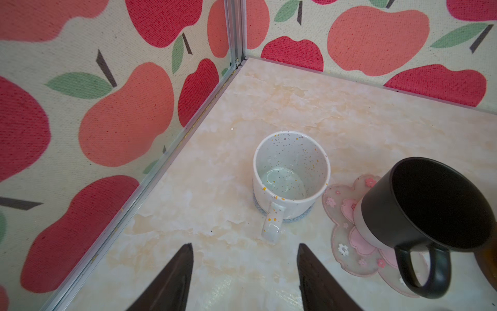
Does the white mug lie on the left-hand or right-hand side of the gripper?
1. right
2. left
1
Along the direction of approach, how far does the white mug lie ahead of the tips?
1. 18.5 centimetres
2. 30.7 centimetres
1
